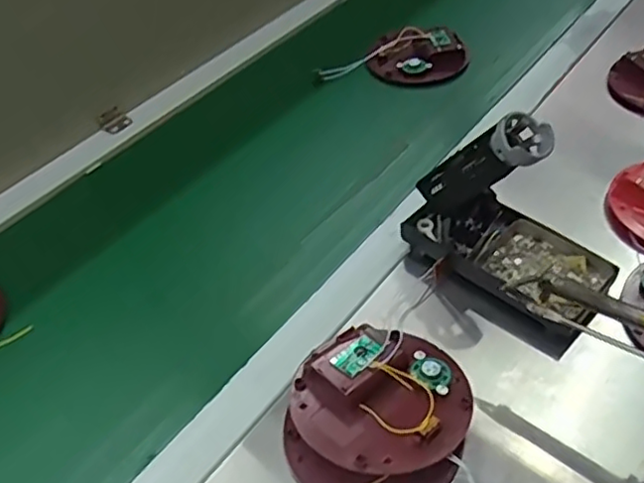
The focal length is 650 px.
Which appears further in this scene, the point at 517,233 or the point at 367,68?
the point at 367,68

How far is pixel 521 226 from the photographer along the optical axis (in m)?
0.548

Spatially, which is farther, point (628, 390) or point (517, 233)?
point (517, 233)

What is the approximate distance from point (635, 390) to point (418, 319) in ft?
0.784

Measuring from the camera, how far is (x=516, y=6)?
1.484 m

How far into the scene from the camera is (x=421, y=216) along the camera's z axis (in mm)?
573

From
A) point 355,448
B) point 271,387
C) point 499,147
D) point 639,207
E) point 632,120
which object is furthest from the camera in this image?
point 632,120

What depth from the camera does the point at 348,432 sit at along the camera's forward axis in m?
0.426

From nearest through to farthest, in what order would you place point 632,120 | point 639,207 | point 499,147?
point 499,147, point 639,207, point 632,120

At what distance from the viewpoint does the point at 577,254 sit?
524mm

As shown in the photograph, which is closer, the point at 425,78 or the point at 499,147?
the point at 499,147

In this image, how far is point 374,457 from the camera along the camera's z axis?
407 millimetres

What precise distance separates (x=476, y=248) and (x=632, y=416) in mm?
175

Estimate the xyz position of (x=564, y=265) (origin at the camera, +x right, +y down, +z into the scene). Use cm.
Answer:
(19.6, 1.9, 51.9)

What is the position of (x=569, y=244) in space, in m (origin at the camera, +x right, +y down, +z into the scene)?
(0.204, 0.002, 0.528)

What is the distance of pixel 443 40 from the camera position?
2.527 ft

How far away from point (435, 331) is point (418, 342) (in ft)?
0.598

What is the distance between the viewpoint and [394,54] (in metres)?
0.778

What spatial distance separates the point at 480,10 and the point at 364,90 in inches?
34.52

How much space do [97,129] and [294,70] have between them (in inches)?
9.04

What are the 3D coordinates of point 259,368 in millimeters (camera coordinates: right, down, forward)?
(-48, 98, 506)

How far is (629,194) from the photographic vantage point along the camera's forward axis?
0.564m

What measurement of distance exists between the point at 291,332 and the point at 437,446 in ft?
0.527
